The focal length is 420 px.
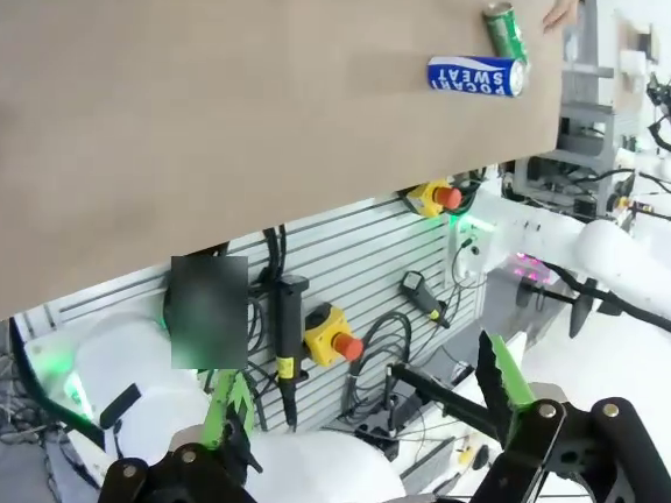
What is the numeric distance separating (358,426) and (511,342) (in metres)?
0.602

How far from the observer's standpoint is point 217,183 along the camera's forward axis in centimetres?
38.9

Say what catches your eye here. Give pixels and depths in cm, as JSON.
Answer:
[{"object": "blue can", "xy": [473, 76], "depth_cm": 48.8}]

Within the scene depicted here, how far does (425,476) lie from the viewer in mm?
1019

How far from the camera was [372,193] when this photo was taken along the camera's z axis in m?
0.537

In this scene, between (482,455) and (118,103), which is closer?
(118,103)

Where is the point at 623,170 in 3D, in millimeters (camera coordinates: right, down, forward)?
(1624, -460, 1962)

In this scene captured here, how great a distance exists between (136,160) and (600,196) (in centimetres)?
247.1

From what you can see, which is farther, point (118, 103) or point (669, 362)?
point (669, 362)

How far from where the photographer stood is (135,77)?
306 mm

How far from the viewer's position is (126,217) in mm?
339

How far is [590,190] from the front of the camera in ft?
7.149

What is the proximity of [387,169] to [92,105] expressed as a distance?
0.367m

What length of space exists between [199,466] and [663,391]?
4096 mm

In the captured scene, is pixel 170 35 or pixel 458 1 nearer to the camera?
pixel 170 35

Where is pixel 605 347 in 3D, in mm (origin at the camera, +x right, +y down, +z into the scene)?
(2603, 924, 3425)

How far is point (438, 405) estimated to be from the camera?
3.144 feet

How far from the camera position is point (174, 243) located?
1.237 ft
